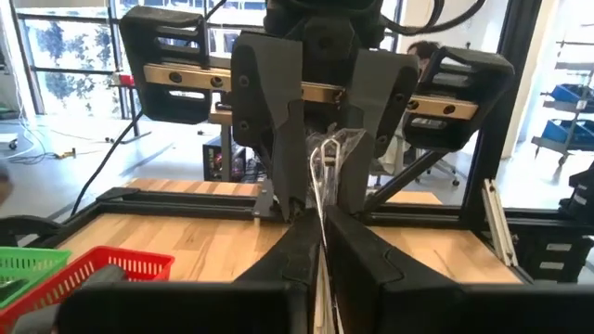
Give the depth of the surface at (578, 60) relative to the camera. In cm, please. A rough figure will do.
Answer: About 341 centimetres
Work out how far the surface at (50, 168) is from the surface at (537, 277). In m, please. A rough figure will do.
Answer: About 4.03 metres
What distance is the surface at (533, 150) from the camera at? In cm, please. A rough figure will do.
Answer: About 362 centimetres
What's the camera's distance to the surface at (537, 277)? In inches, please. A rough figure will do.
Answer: About 23 inches
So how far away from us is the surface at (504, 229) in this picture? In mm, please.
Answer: About 505 millimetres
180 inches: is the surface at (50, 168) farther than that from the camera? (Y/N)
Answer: N
